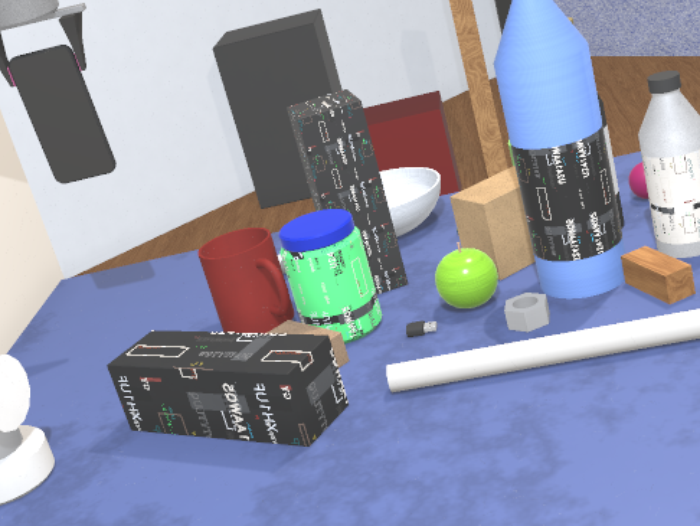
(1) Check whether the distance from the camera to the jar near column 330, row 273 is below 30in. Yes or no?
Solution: no
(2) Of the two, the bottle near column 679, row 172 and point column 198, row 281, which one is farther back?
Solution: point column 198, row 281
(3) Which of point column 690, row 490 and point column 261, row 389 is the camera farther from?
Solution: point column 261, row 389
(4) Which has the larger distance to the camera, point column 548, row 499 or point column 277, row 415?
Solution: point column 277, row 415
